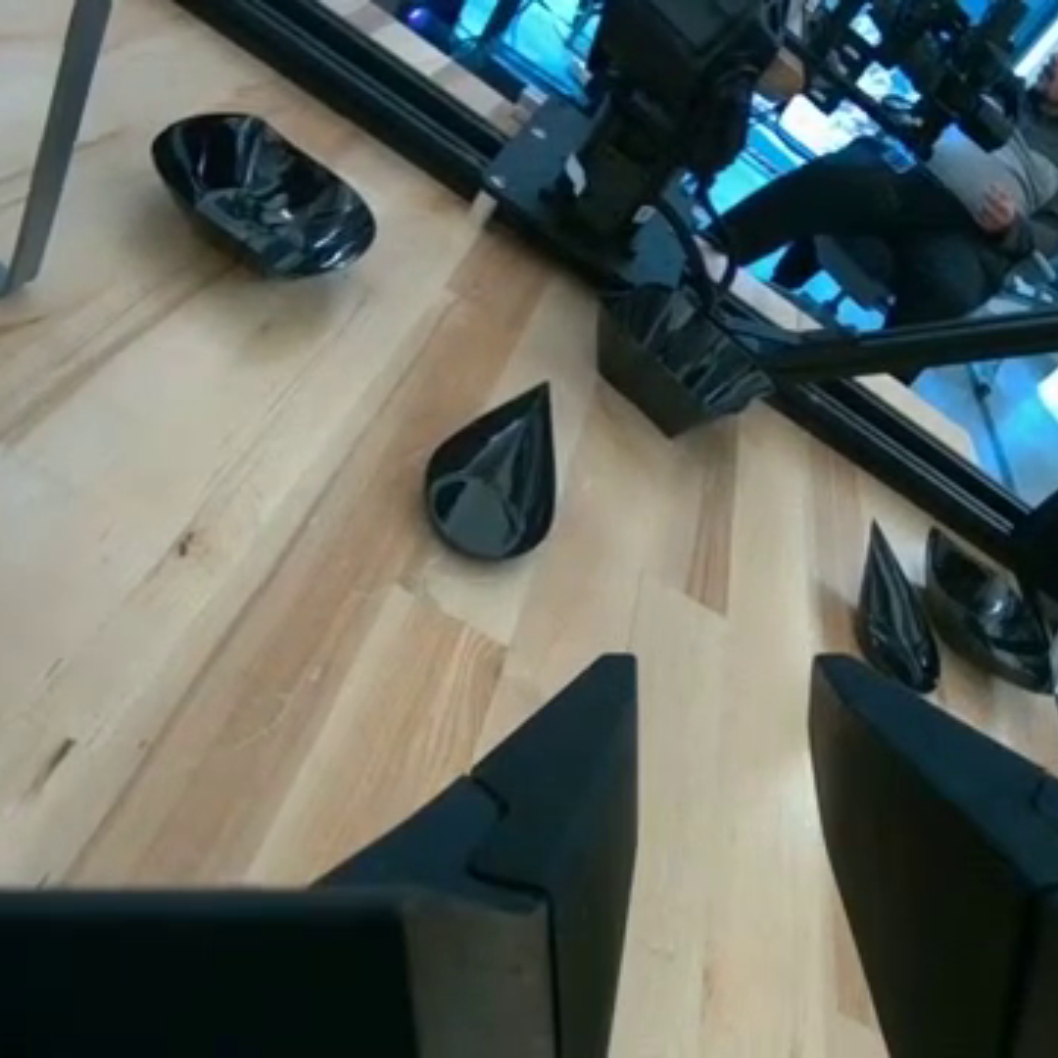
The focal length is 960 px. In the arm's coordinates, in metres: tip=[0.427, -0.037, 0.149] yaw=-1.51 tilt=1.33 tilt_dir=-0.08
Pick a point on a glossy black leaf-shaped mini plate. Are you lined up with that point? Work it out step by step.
Glossy black leaf-shaped mini plate: pixel (280, 210)
Spot straight below the gripper: below the image
Error right in the image ≈ -0.116 m
Error up in the image ≈ 0.309 m
Image right, in the arm's axes = (cos(yaw), sin(yaw)) = (cos(-1.51), sin(-1.51)) = (0.061, -0.998)
Image up, in the arm's axes = (-sin(yaw), cos(yaw)) = (0.998, 0.061)
Move = error right × image right + error up × image up = -0.116 × (0.061, -0.998) + 0.309 × (0.998, 0.061) = (0.301, 0.135) m
Target = tip + move = (0.427, -0.037) + (0.301, 0.135) = (0.728, 0.098) m
Length of the move = √(0.301² + 0.135²) = 0.330 m
Lined up (within 0.02 m)? 0.330 ≥ 0.02, so no
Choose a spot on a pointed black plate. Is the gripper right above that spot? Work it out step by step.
Pointed black plate: pixel (492, 483)
Spot straight below the gripper: below the image
Error right in the image ≈ -0.001 m
Error up in the image ≈ 0.216 m
Image right, in the arm's axes = (cos(yaw), sin(yaw)) = (cos(-1.51), sin(-1.51)) = (0.061, -0.998)
Image up, in the arm's axes = (-sin(yaw), cos(yaw)) = (0.998, 0.061)
Move = error right × image right + error up × image up = -0.001 × (0.061, -0.998) + 0.216 × (0.998, 0.061) = (0.216, 0.014) m
Target = tip + move = (0.427, -0.037) + (0.216, 0.014) = (0.643, -0.023) m
Length of the move = √(0.216² + 0.014²) = 0.216 m
Lined up (within 0.02 m)? 0.216 ≥ 0.02, so no
